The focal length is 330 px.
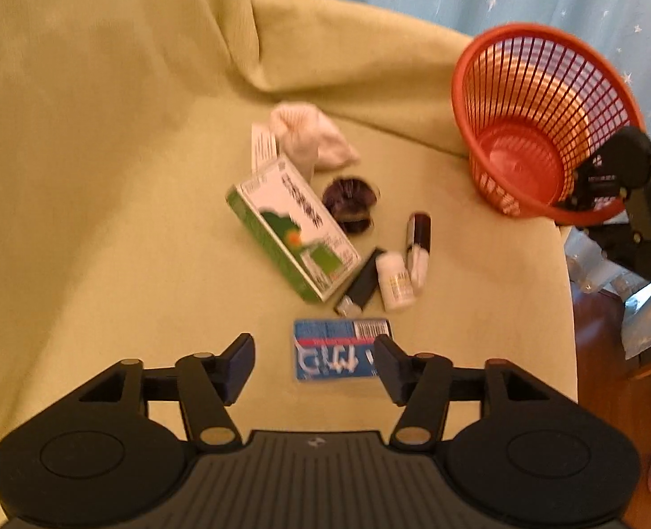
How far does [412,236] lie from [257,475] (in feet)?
1.019

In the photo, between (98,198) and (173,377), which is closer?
(173,377)

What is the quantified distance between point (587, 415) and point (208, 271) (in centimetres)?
29.8

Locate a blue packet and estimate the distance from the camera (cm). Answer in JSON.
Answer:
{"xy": [342, 349], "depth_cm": 25.0}

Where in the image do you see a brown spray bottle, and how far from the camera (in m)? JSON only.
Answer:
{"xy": [419, 240], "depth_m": 0.331}

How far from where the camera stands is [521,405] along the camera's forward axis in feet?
0.217

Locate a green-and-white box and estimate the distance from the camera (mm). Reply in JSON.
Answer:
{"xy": [292, 230], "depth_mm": 273}

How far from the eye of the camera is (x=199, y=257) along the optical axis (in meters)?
0.305

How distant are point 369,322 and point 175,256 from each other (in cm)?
19.0

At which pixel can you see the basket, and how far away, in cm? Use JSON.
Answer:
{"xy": [543, 123], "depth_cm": 35.6}

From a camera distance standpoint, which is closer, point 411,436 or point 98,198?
point 411,436

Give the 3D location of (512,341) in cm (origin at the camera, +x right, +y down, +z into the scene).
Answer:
(19.4, 7.9, 30.5)

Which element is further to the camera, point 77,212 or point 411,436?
point 77,212

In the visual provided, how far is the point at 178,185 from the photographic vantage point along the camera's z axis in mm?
340

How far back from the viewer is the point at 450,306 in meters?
0.317

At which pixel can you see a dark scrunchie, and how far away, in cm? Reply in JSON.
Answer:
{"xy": [351, 198], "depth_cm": 33.1}

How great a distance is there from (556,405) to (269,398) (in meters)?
0.223

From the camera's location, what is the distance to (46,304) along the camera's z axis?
0.220 m

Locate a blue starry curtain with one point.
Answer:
(548,2)

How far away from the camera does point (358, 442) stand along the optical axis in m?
0.061

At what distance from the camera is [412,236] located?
337 mm

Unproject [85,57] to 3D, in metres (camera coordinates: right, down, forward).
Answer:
(-0.196, -0.171, 0.181)

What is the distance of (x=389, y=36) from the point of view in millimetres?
346
